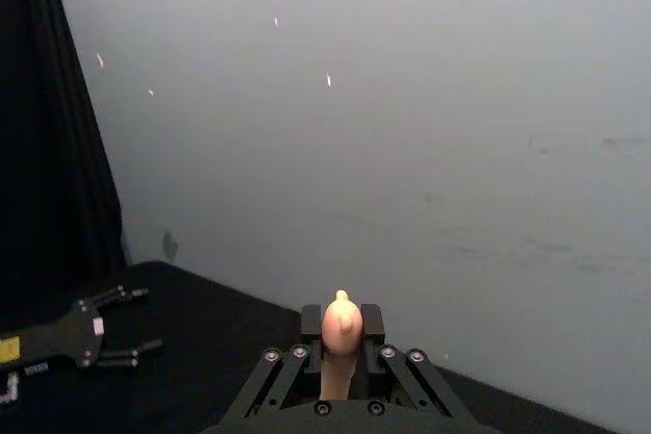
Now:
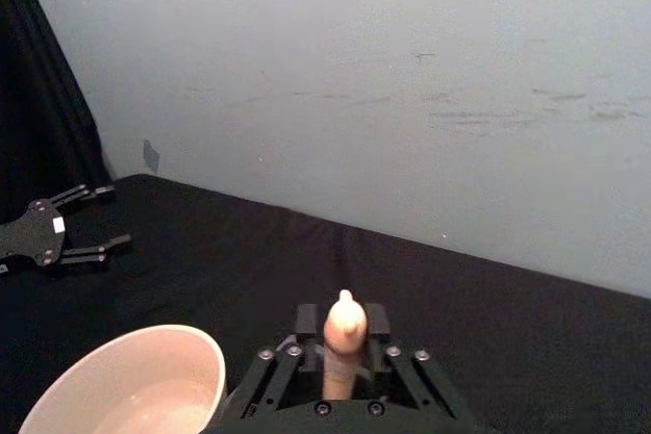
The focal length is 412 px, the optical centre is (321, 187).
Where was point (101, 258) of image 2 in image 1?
[134, 363]
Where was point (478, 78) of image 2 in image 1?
[479, 222]
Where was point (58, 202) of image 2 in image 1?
[99, 302]
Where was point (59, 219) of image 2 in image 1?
[99, 320]
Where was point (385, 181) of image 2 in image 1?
[394, 298]
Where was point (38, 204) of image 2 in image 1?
[80, 303]
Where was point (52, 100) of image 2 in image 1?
[85, 186]
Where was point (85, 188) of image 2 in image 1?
[123, 290]
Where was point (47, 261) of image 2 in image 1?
[86, 363]
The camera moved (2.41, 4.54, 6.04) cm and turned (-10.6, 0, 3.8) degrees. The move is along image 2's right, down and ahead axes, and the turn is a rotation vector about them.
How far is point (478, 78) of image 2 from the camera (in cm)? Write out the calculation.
Same point in image 1: (479, 222)
Lens distortion: small
With the camera's turn undone = (479, 222) rotated by (10.6, 0, -3.8) degrees = (479, 135)
Disparity in y = 135 - 78 = 57 px
Pixels from centre = 135 - 187 = -52 px
Depth = (focal length * move down - pixels from centre * move ahead) / disparity = (412 * 4.54 - (-52) * 6.04) / 57 = (1870.48 - (-314.08)) / 57 = 2184.56 / 57 = 38.3 cm
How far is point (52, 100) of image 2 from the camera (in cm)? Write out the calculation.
Same point in image 1: (85, 186)
Lens distortion: small
With the camera's turn undone = (85, 186) rotated by (10.6, 0, -3.8) degrees = (80, 125)
Disparity in x = 80 - 52 = 28 px
Pixels from centre = 80 - 321 = -241 px
Depth = (focal length * move right - pixels from centre * move ahead) / disparity = (412 * 2.41 - (-241) * 6.04) / 28 = (992.92 - (-1455.64)) / 28 = 2448.56 / 28 = 87.4 cm
